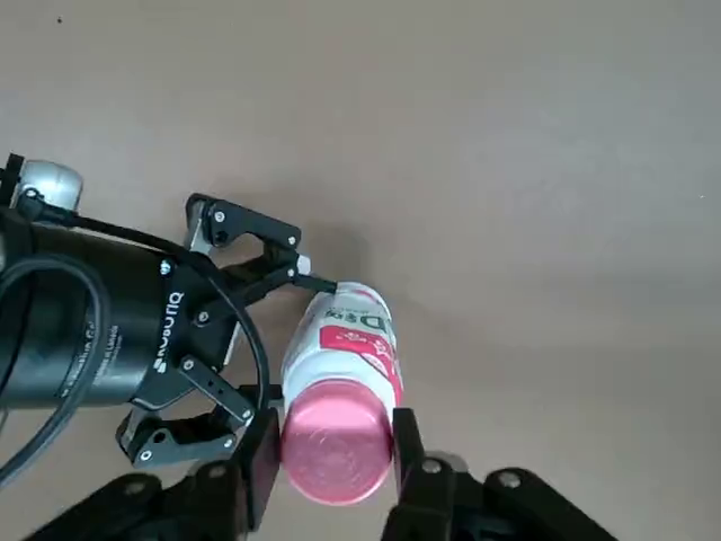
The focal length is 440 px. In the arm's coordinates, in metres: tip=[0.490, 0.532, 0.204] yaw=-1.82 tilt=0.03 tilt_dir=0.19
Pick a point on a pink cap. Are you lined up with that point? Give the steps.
Pink cap: pixel (336, 431)
Where the gripper would land: (338, 425)
Offset right in the picture ≈ 0.000 m
Offset up in the picture ≈ 0.003 m
Picture right, in the arm's axes = (cos(yaw), sin(yaw)) = (cos(-1.82), sin(-1.82)) = (-0.247, -0.969)
Picture up, in the arm's axes = (-sin(yaw), cos(yaw)) = (0.969, -0.247)
Move = offset right × picture right + offset up × picture up = 0.000 × (-0.247, -0.969) + 0.003 × (0.969, -0.247) = (0.003, -0.001) m
Goal = tip + move = (0.490, 0.532) + (0.003, -0.001) = (0.493, 0.531) m
Distance to move = √(0.003² + (-0.001)²) = 0.003 m
Lined up (within 0.02 m)? 0.003 < 0.02, so yes
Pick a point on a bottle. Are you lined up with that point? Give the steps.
Bottle: pixel (341, 371)
Where the gripper would land: (338, 425)
Offset right in the picture ≈ 0.001 m
Offset up in the picture ≈ 0.017 m
Picture right, in the arm's axes = (cos(yaw), sin(yaw)) = (cos(-1.82), sin(-1.82)) = (-0.247, -0.969)
Picture up, in the arm's axes = (-sin(yaw), cos(yaw)) = (0.969, -0.247)
Move = offset right × picture right + offset up × picture up = 0.001 × (-0.247, -0.969) + 0.017 × (0.969, -0.247) = (0.016, -0.005) m
Goal = tip + move = (0.490, 0.532) + (0.016, -0.005) = (0.506, 0.527) m
Distance to move = √(0.016² + (-0.005)²) = 0.017 m
Lined up (within 0.02 m)? 0.017 < 0.02, so yes
